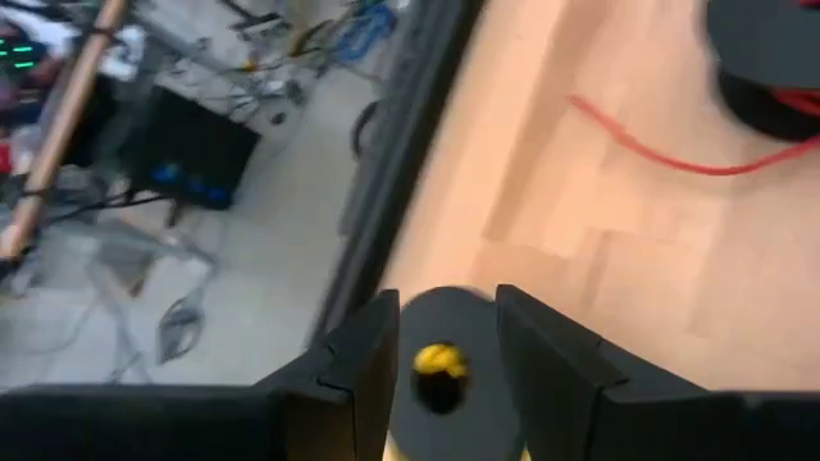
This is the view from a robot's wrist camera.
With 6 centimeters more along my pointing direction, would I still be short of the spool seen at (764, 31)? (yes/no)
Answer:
No
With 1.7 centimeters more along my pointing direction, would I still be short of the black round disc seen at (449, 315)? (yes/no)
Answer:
Yes
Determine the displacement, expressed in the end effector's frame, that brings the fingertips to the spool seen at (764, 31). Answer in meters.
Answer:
The fingertips will meet the spool seen at (764, 31) after a gripper-frame move of 0.085 meters right, 0.069 meters up and 0.028 meters forward.
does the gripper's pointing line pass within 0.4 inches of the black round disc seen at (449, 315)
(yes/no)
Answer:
No
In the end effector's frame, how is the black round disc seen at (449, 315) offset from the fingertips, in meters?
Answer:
It's 0.003 meters right, 0.026 meters down and 0.040 meters forward.
